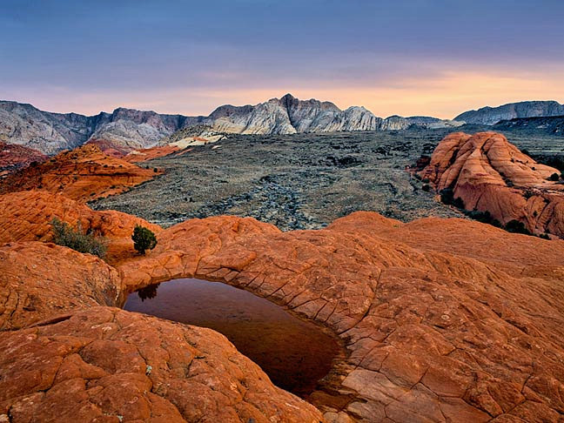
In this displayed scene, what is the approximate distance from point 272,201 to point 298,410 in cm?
4016

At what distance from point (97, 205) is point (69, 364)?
44665mm

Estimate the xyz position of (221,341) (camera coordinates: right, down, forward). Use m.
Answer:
(-1.63, 3.50, 8.66)

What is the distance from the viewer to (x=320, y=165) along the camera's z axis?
73441 millimetres

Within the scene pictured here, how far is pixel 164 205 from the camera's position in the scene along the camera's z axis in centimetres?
4372

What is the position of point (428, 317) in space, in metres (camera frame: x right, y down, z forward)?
(5.05, 3.65, 11.10)

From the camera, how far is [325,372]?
373 inches

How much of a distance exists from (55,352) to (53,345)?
237 mm

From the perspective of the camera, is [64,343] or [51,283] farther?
[51,283]

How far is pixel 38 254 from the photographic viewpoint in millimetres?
12436

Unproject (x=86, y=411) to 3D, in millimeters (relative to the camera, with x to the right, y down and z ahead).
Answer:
(-3117, 3187, 5136)

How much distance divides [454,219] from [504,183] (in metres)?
17.5

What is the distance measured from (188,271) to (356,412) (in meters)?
10.8

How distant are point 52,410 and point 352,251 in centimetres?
1309

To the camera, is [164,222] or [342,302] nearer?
[342,302]

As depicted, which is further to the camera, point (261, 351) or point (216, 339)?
point (261, 351)

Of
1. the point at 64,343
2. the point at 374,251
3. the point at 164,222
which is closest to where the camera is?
the point at 64,343

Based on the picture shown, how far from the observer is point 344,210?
138 feet

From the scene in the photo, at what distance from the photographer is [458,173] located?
48.3 meters

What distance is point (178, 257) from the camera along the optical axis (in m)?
17.2

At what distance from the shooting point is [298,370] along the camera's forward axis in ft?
31.3

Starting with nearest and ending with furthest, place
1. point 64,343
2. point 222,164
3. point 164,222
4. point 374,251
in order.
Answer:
point 64,343
point 374,251
point 164,222
point 222,164

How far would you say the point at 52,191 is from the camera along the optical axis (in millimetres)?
50560
